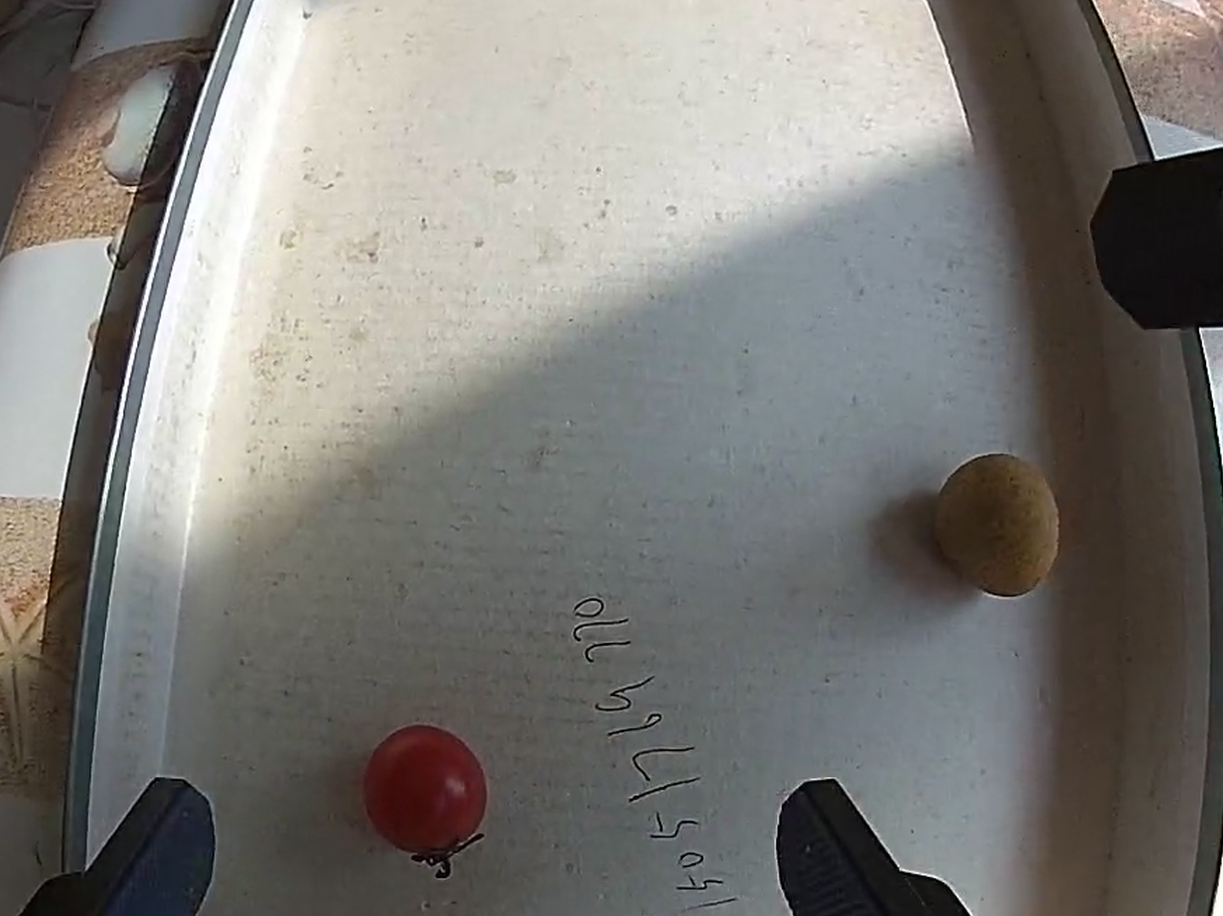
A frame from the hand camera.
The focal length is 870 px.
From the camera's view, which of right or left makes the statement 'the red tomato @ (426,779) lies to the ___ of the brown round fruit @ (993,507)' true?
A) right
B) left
B) left
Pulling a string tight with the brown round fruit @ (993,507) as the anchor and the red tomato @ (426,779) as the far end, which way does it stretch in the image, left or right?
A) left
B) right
A) left
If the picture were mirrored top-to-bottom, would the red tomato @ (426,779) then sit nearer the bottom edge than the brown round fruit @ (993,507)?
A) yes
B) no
B) no
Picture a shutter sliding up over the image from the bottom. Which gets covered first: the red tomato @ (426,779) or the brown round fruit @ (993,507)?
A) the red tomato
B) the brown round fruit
A) the red tomato
